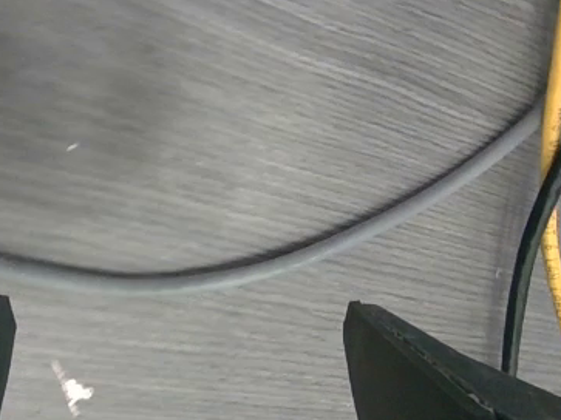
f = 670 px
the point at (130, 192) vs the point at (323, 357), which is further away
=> the point at (323, 357)
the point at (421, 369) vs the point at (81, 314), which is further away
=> the point at (81, 314)
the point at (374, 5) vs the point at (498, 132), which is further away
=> the point at (498, 132)
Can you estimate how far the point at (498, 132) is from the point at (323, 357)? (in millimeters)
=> ~101 mm
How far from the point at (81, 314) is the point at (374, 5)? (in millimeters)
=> ~127 mm
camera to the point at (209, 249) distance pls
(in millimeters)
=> ~209 mm
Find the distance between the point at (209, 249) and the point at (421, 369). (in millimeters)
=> ~114 mm
